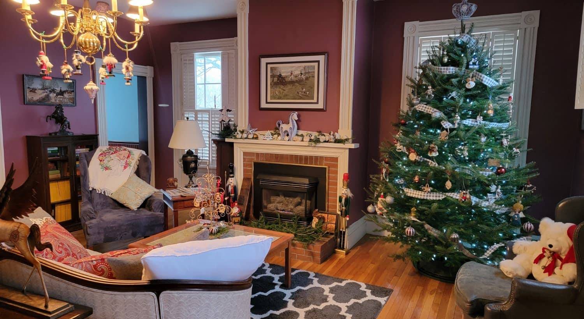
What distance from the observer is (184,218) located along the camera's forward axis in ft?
16.9

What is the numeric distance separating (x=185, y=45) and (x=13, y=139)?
253cm

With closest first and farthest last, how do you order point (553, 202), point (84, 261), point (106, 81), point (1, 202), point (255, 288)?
point (1, 202)
point (84, 261)
point (255, 288)
point (553, 202)
point (106, 81)

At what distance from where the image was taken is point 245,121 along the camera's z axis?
14.3 feet

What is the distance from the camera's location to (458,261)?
3.10 meters

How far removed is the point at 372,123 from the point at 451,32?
1303mm

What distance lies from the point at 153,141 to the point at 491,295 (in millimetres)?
5203

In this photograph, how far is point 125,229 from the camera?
362 centimetres

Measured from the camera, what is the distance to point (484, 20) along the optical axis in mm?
3879

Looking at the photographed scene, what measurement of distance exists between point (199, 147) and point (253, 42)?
1.39m

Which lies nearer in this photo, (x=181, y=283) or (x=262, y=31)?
(x=181, y=283)

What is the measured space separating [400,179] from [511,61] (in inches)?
72.8

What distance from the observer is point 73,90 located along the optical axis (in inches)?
187

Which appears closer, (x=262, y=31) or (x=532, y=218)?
(x=532, y=218)

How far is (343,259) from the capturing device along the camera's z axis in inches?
149

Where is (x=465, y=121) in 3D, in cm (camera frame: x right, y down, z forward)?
(143, -32, 303)

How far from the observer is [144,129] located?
5.84m

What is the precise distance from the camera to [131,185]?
4051mm

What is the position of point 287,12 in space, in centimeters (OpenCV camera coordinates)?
(-5, -162, 404)

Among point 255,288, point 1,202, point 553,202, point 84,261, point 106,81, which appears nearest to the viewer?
point 1,202

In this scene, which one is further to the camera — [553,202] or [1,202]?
[553,202]

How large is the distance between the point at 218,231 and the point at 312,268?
1090 mm

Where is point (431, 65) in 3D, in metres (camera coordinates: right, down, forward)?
(1.22, -0.82, 3.21)
